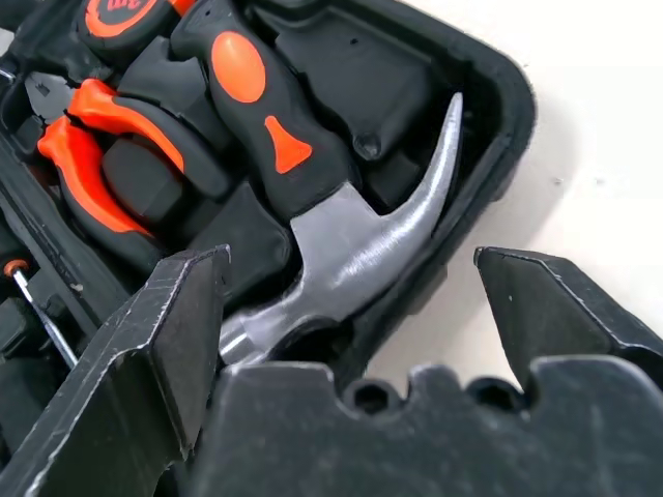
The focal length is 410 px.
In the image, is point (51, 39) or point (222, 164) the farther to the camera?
point (51, 39)

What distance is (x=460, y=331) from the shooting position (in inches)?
5.14

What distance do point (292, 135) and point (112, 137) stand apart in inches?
3.70

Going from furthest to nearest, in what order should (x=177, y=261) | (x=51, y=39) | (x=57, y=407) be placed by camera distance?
(x=51, y=39) → (x=177, y=261) → (x=57, y=407)

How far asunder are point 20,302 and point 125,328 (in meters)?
0.129

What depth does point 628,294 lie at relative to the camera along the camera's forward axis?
11.5 centimetres

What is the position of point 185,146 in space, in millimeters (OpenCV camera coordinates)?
(-53, -38, 151)

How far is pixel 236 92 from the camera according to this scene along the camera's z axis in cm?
14.7

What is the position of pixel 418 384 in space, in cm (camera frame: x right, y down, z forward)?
(1.2, 1.7, 5.3)

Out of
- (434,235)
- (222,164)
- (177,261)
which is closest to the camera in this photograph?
(177,261)

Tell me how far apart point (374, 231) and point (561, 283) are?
56mm

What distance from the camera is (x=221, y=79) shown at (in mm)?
150

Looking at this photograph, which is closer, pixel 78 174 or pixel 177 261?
pixel 177 261

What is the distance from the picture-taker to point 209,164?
0.482 feet

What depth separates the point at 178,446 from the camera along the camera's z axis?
70mm

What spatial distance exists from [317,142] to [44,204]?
0.119 m

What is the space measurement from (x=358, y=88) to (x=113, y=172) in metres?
0.105

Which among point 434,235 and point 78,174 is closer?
point 434,235

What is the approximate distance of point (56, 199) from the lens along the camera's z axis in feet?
0.550

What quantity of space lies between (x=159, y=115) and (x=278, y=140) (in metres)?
0.058

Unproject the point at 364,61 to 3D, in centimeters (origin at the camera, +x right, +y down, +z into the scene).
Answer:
(1.2, -6.3, 13.6)

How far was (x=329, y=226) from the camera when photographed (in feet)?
0.409

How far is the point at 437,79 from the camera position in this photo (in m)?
0.128
